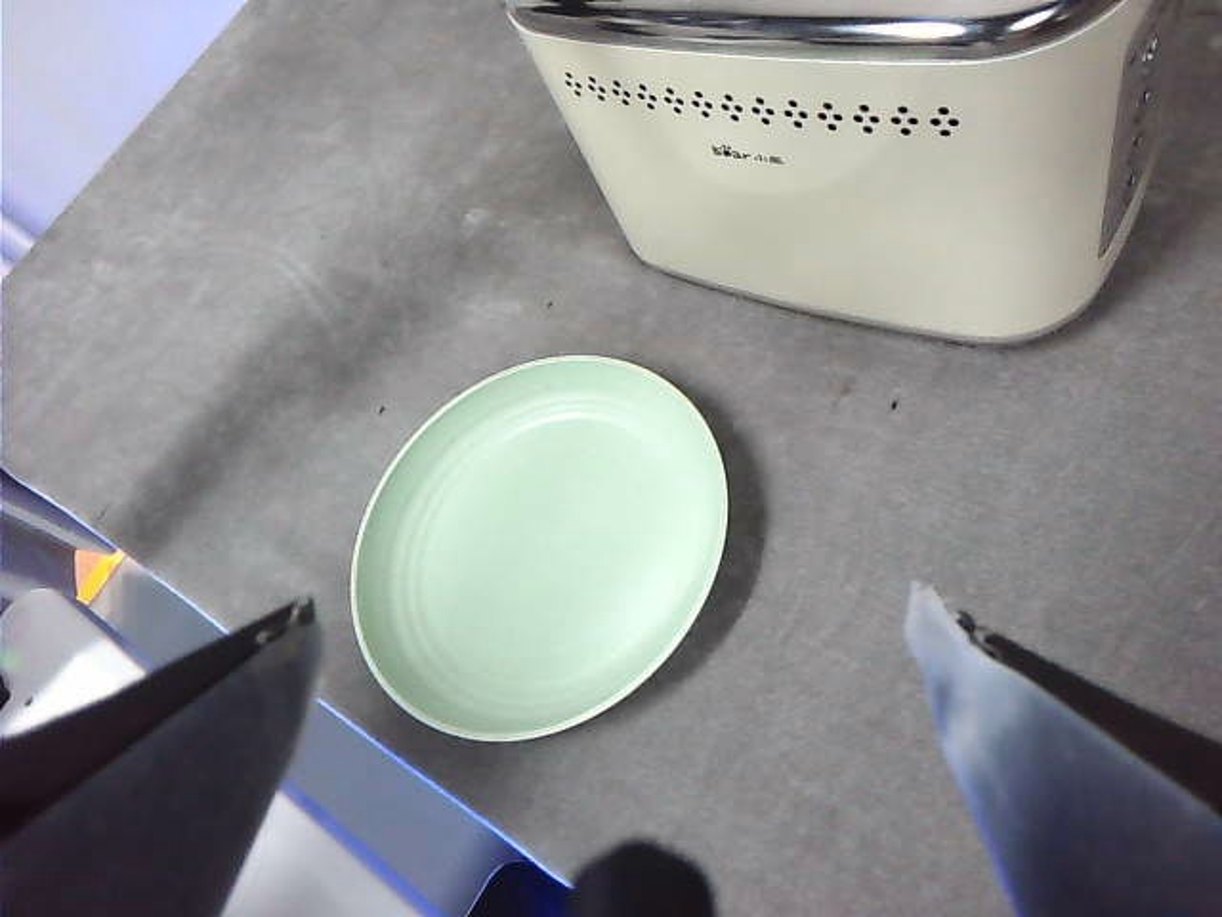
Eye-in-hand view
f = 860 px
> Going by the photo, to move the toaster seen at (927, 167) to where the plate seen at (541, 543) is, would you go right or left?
left
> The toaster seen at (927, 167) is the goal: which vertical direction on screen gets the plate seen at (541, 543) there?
up
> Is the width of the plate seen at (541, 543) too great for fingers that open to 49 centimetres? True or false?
false
